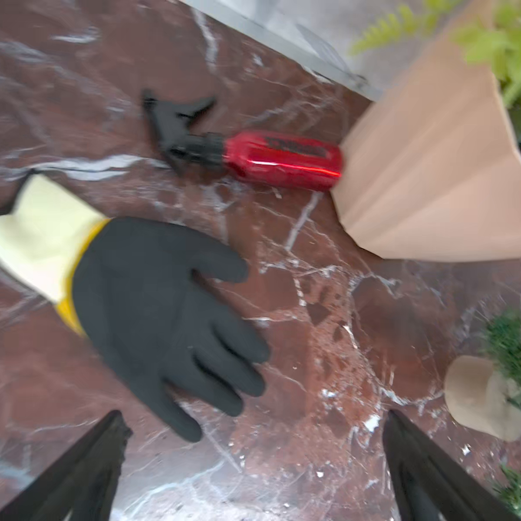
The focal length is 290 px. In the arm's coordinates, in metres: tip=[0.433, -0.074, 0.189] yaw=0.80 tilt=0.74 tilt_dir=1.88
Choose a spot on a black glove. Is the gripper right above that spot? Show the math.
Black glove: at (164, 333)
Going straight down, the gripper lands at: (179, 360)
Offset right in the picture ~ -0.012 m
Offset up in the picture ~ 0.020 m
Picture right, in the arm's axes = (cos(yaw), sin(yaw)) = (cos(0.80), sin(0.80)) = (0.697, 0.717)
Picture up, in the arm's axes = (-sin(yaw), cos(yaw)) = (-0.717, 0.697)
Move = offset right * picture right + offset up * picture up = -0.012 * (0.697, 0.717) + 0.020 * (-0.717, 0.697) = (-0.023, 0.005) m
New position = tip + move = (0.433, -0.074) + (-0.023, 0.005) = (0.410, -0.069) m
Length of the move = sqrt((-0.023)**2 + 0.005**2) = 0.024 m
Lined up (within 0.02 m)? 0.024 >= 0.02, so no
